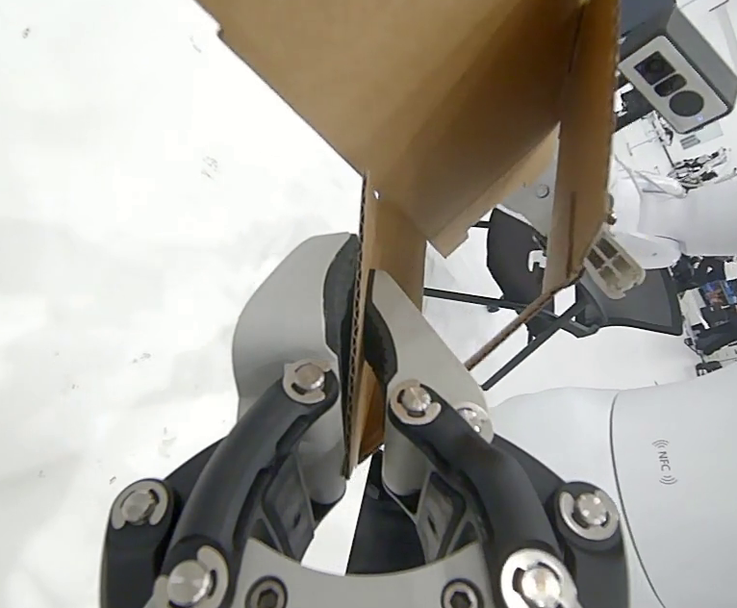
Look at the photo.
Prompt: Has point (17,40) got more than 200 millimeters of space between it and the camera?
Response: Yes.

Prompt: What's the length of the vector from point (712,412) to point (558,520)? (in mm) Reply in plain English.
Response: The estimated distance from point (558,520) to point (712,412) is 425 millimeters.

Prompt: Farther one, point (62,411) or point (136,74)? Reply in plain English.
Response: In this photo, of point (62,411) and point (136,74), the more distant one is point (136,74).

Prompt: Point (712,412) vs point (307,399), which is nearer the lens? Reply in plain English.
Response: Between point (712,412) and point (307,399), the one closer to the camera is point (307,399).

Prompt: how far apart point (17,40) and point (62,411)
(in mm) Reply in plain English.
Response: distance from point (17,40) to point (62,411) is roughly 273 millimeters

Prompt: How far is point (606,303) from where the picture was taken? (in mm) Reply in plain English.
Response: Point (606,303) is at a depth of 1479 millimeters.

